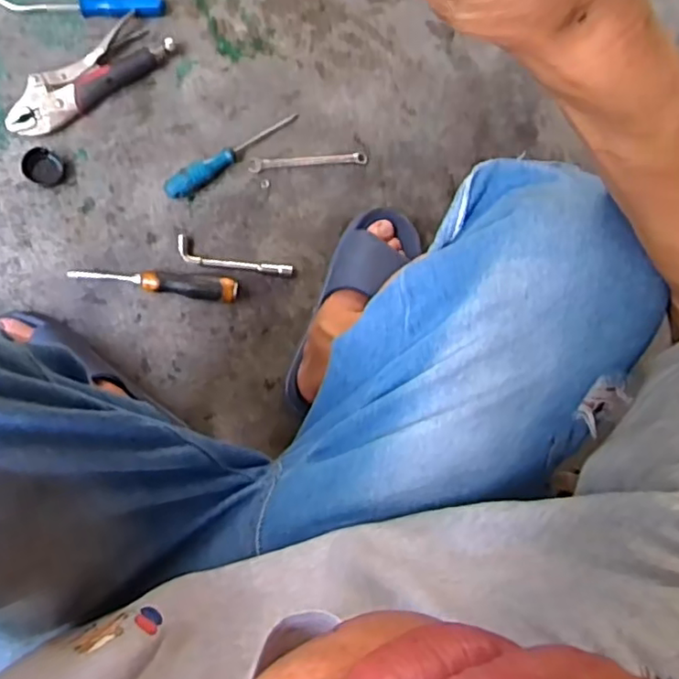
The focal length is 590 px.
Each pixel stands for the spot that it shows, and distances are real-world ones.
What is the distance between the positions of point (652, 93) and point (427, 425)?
0.215m

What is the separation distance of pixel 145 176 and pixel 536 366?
57.9 cm

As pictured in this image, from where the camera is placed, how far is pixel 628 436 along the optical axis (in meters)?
0.311

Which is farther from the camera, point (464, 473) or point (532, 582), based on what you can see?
point (464, 473)

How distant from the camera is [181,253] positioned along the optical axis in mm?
729

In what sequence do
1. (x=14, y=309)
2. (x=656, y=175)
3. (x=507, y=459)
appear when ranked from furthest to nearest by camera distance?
(x=14, y=309) → (x=507, y=459) → (x=656, y=175)

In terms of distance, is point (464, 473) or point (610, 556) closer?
point (610, 556)

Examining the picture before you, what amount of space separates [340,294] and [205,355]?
0.189 m

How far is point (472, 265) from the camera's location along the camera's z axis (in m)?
0.349

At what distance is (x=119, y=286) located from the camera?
2.355 feet

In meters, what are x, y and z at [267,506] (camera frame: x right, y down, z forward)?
(-0.052, 0.121, 0.430)

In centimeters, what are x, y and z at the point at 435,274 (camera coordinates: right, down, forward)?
(5.9, -4.1, 36.9)

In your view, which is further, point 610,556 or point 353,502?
point 353,502

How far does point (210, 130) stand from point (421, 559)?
601mm

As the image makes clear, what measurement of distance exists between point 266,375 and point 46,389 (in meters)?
0.435

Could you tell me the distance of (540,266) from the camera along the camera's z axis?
0.312 m

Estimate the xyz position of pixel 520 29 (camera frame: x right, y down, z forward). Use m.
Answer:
(0.056, -0.096, 0.184)

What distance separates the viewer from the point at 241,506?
0.437 meters

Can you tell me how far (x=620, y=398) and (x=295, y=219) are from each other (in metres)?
0.506

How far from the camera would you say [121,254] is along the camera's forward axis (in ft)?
2.372

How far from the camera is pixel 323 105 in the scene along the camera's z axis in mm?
790

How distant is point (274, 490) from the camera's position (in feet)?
1.445

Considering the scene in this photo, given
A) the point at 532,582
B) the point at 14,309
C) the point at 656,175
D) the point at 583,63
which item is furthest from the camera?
the point at 14,309
